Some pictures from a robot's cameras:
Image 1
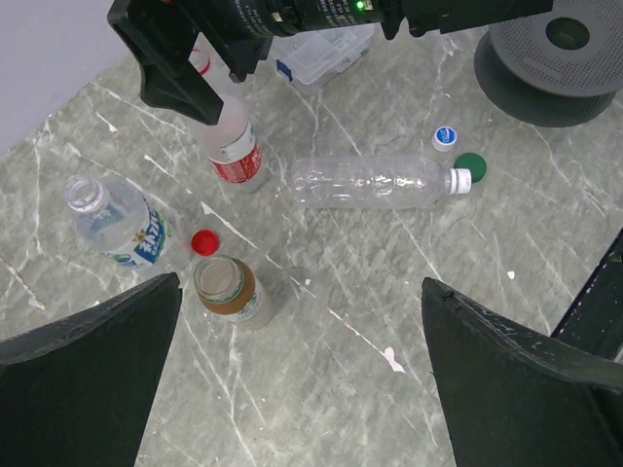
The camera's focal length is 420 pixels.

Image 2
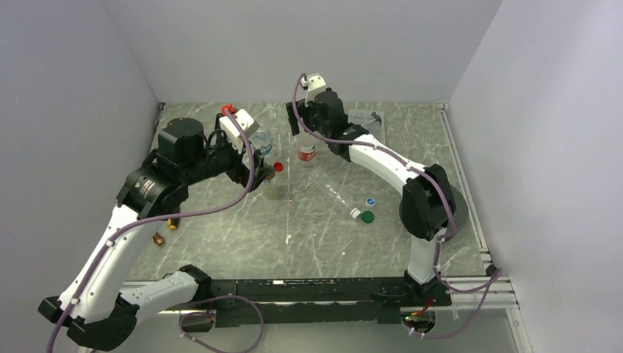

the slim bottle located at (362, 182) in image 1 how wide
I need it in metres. Approximately 0.067 meters.
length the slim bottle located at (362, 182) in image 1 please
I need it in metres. Approximately 0.222 meters.
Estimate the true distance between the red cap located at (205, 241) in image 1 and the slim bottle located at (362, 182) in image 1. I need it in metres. Approximately 0.211 meters.
